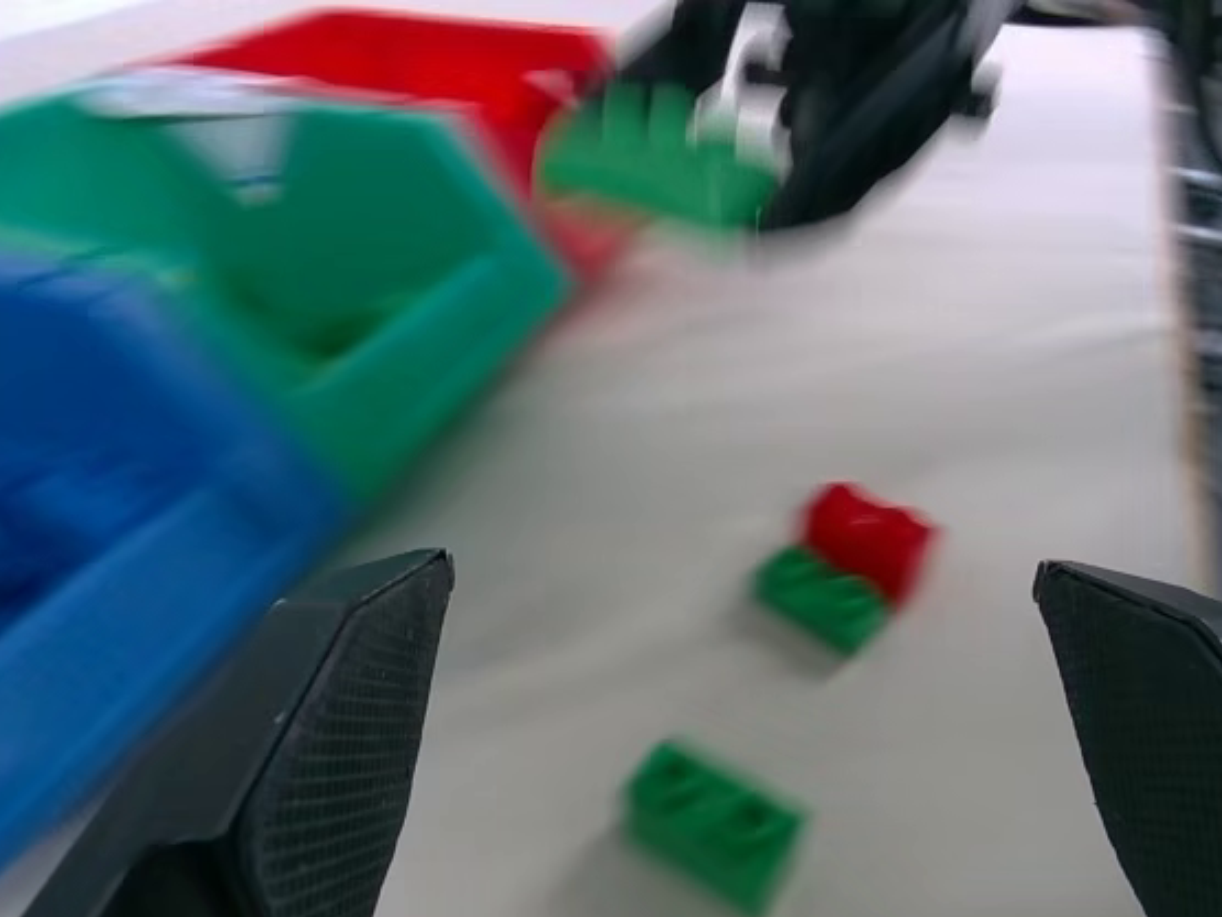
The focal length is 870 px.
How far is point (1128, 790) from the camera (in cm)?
8.1
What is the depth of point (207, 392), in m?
0.18
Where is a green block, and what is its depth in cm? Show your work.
Location: (697, 814)
Edge pixels: (683, 871), (740, 776)
Size in the image = √((740 − 683)² + (871 − 776)²) = 111 px
Actual size ≈ 2.2 cm
Distance = focal length × actual size ÷ size in the image = 870 × 2.2 ÷ 111 = 17.2 cm
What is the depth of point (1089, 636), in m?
0.09
